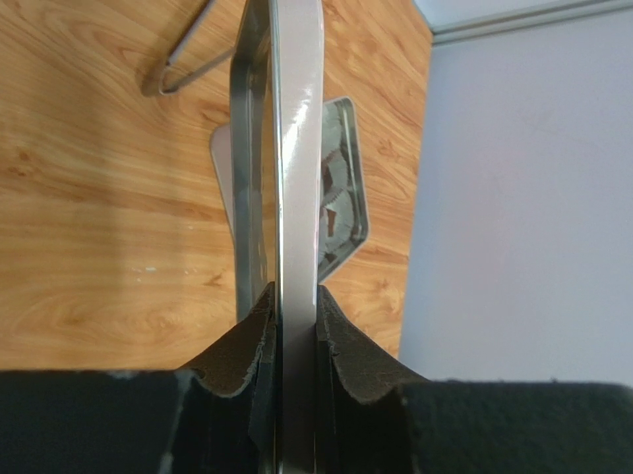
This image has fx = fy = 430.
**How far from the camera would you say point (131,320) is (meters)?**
0.338

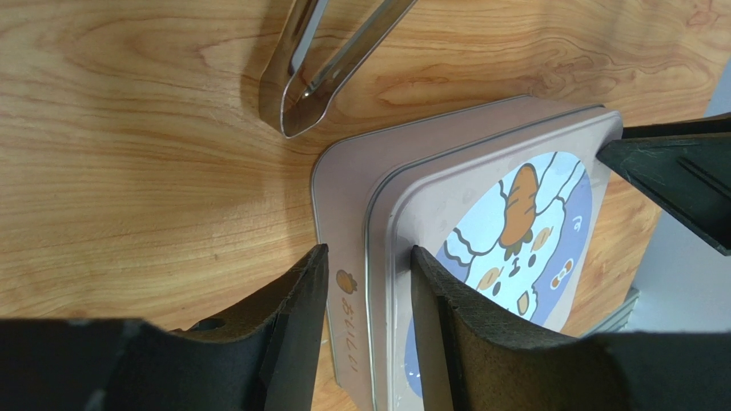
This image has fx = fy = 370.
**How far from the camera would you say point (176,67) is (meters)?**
0.130

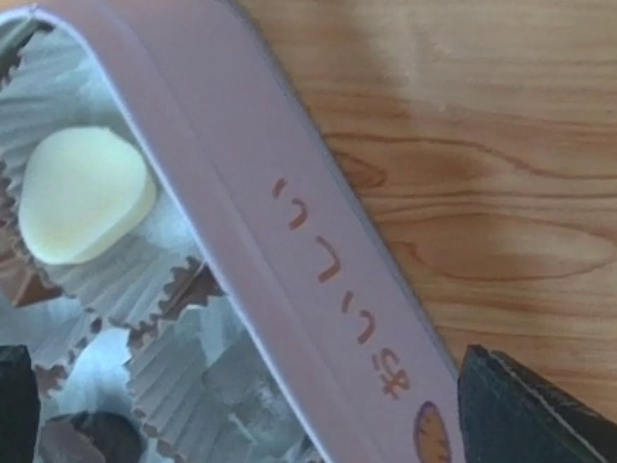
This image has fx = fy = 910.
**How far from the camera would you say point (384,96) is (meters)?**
0.204

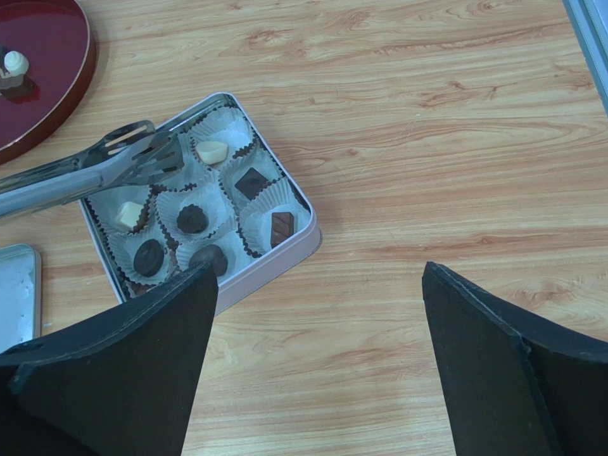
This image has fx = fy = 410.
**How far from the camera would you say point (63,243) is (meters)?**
0.448

